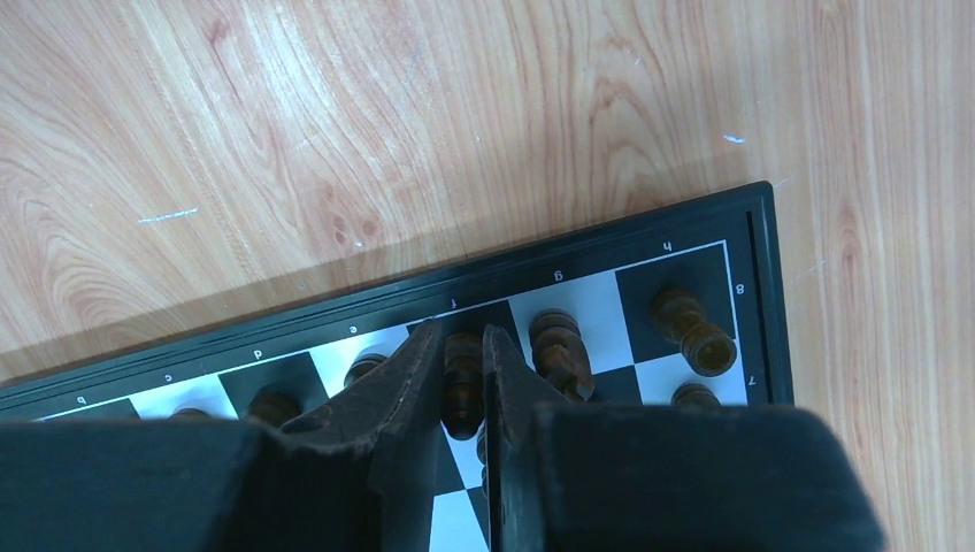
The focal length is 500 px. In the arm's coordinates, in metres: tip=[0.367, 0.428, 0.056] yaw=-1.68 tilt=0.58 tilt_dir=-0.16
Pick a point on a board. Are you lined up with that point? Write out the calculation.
Board: pixel (699, 246)
Where the gripper would land: (463, 313)
Gap right in the picture ≈ 0.075 m
Gap up in the picture ≈ 0.022 m
Picture right, in the arm's axes = (cos(yaw), sin(yaw)) = (cos(-1.68), sin(-1.68)) = (-0.109, -0.994)
Picture up, in the arm's axes = (-sin(yaw), cos(yaw)) = (0.994, -0.109)
Move = gap right · picture right + gap up · picture up = 0.075 · (-0.109, -0.994) + 0.022 · (0.994, -0.109) = (0.014, -0.077) m
New position = tip + move = (0.367, 0.428) + (0.014, -0.077) = (0.381, 0.351) m
Distance to move = √(0.014² + (-0.077)²) = 0.078 m
Lined up (within 0.02 m)? 0.078 ≥ 0.02, so no
